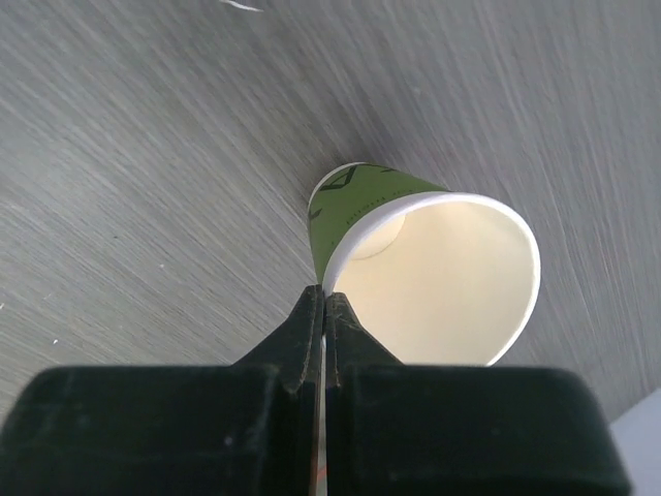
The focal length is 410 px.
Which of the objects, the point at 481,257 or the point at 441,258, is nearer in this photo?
the point at 481,257

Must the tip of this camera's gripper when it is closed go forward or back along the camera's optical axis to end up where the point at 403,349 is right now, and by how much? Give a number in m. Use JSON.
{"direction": "forward", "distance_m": 0.036}

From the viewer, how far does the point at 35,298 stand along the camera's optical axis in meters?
0.22

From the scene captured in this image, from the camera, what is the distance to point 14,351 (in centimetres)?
23.4

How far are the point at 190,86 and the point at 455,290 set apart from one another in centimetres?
16.5

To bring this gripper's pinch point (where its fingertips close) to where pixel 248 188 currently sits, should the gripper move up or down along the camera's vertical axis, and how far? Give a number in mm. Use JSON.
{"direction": "up", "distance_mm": 52}

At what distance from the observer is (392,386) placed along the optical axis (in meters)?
0.03

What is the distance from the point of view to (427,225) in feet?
0.70

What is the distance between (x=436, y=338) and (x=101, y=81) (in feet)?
0.65

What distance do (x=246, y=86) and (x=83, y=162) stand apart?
0.09 metres

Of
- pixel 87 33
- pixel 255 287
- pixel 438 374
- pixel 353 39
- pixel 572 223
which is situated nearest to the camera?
pixel 438 374

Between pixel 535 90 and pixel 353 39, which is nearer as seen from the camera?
pixel 353 39

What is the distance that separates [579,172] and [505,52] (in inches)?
5.07

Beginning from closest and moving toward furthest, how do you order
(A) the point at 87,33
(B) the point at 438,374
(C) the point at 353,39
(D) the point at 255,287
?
(B) the point at 438,374 < (A) the point at 87,33 < (C) the point at 353,39 < (D) the point at 255,287

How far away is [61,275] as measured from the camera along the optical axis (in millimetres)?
223

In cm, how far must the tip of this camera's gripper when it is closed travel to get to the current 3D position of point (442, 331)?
6.9

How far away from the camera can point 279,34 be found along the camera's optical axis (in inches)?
8.04

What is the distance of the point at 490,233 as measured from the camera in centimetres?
16.9

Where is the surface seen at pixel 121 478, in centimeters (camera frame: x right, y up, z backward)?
(-1.5, -1.6, -2.8)

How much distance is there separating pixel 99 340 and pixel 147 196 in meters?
0.10

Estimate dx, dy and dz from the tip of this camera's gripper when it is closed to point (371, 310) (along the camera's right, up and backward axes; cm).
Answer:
(2.3, -1.4, -5.5)

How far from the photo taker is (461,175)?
11.10 inches

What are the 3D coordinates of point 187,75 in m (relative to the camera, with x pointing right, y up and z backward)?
(-0.072, 0.085, -0.199)

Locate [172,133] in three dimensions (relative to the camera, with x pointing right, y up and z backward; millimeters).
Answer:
(-83, 59, -209)

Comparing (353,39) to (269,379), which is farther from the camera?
(353,39)

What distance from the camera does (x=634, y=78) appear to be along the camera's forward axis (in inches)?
11.57

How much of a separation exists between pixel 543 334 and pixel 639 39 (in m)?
0.27
